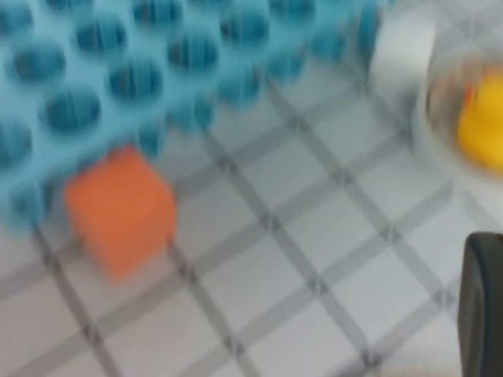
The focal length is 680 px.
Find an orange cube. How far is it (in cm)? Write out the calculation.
Position in the image: (119, 202)
Opposite edges: (94, 166), (152, 255)
Span in the image = √((152 - 94)² + (255 - 166)²) = 106 px
Physical span ≈ 5.0 cm
Depth = focal length · physical span / span in the image = 680 · 5.0 / 106 = 32.1 cm
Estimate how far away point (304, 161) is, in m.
0.376
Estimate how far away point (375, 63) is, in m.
0.405
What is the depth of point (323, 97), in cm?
40.7
